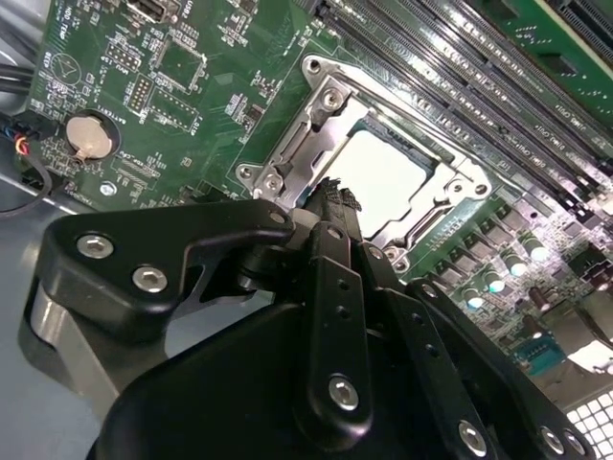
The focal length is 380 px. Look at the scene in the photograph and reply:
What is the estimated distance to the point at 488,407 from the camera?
0.295 ft

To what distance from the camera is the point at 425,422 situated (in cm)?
6.7

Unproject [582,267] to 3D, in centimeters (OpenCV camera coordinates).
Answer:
(14.1, 2.0, 19.0)

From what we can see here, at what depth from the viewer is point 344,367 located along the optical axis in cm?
6.8

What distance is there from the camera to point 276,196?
0.578 feet

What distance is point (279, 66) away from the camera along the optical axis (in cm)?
15.1

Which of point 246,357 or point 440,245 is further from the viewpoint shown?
point 440,245

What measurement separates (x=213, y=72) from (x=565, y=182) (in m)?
0.160

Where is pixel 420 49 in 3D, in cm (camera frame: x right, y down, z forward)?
(4.4, -6.8, 14.3)

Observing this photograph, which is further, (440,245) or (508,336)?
(508,336)

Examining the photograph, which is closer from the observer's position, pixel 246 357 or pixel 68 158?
pixel 246 357

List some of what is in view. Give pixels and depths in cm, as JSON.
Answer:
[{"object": "cpu", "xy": [383, 183], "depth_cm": 16.8}]

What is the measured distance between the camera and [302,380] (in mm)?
64

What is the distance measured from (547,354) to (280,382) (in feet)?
0.718

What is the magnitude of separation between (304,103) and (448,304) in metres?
0.095

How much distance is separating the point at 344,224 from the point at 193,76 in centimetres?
8.7

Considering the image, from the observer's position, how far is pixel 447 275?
19.7 centimetres

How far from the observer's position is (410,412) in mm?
72
